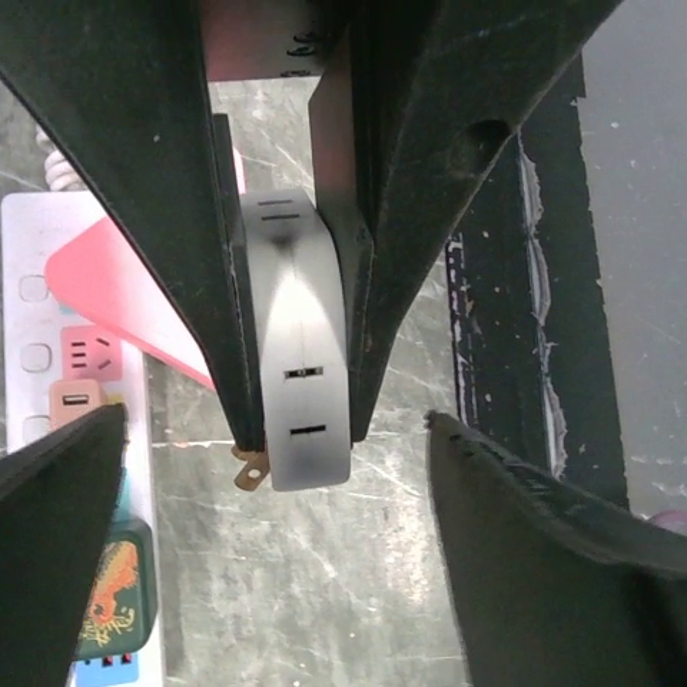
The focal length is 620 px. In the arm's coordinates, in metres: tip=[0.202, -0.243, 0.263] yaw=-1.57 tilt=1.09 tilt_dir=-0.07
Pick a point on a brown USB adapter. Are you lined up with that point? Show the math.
Brown USB adapter: at (75, 394)
Where the gripper would land if lowered straight down: (273, 419)
Error right in the picture ≈ -0.085 m
Error up in the picture ≈ 0.025 m
Picture right, in the arm's axes = (cos(yaw), sin(yaw)) = (cos(-1.57), sin(-1.57)) = (0.001, -1.000)
Picture up, in the arm's axes = (-sin(yaw), cos(yaw)) = (1.000, 0.001)
Move = error right × picture right + error up × picture up = -0.085 × (0.001, -1.000) + 0.025 × (1.000, 0.001) = (0.025, 0.085) m
New position = tip + move = (0.202, -0.243) + (0.025, 0.085) = (0.227, -0.158) m
Distance to move = √(0.025² + 0.085²) = 0.089 m
Lined up (within 0.02 m)? 0.089 ≥ 0.02, so no
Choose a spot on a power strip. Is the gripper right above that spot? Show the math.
Power strip: at (57, 349)
Where the gripper would land if lowered straight down: (273, 419)
Error right in the picture ≈ -0.107 m
Error up in the picture ≈ 0.056 m
Picture right, in the arm's axes = (cos(yaw), sin(yaw)) = (cos(-1.57), sin(-1.57)) = (0.001, -1.000)
Picture up, in the arm's axes = (-sin(yaw), cos(yaw)) = (1.000, 0.001)
Move = error right × picture right + error up × picture up = -0.107 × (0.001, -1.000) + 0.056 × (1.000, 0.001) = (0.056, 0.107) m
New position = tip + move = (0.202, -0.243) + (0.056, 0.107) = (0.258, -0.136) m
Distance to move = √(0.056² + 0.107²) = 0.121 m
Lined up (within 0.02 m)? 0.121 ≥ 0.02, so no
